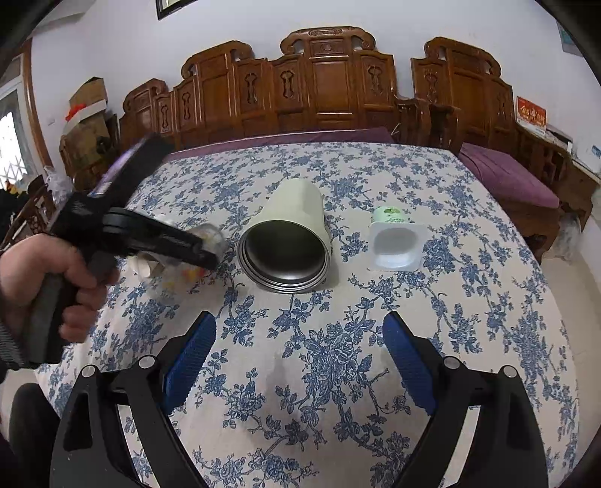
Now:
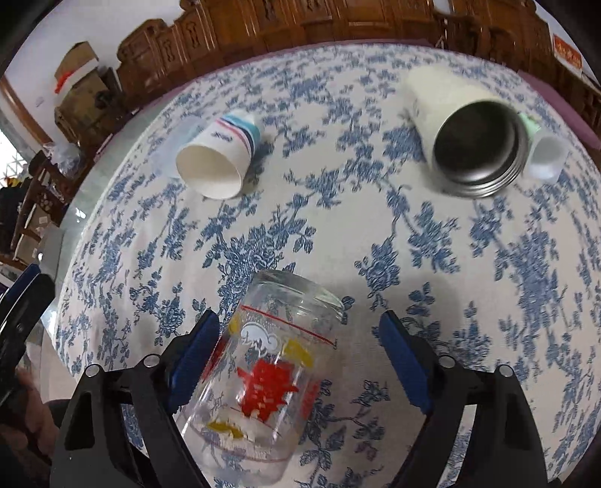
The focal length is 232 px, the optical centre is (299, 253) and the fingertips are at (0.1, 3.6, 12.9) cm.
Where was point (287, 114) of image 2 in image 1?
[203, 217]
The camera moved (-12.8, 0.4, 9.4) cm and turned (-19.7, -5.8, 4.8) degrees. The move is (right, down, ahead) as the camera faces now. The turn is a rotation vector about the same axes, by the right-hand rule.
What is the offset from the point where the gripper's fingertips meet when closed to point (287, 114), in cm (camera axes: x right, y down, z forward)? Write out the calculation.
In image 1: (203, 217)
Lens distortion: too large to triangulate
Depth by eye ~ 26.5 cm
Right of the camera ~ -1.6 cm
Down from the camera ~ -18.2 cm
Offset = (right, down, depth) - fingertips = (-1.6, -18.2, 26.5) - (0.1, 3.6, 12.9) = (-1.7, -21.8, 13.6) cm
Would closing now pinch that exact spot? no
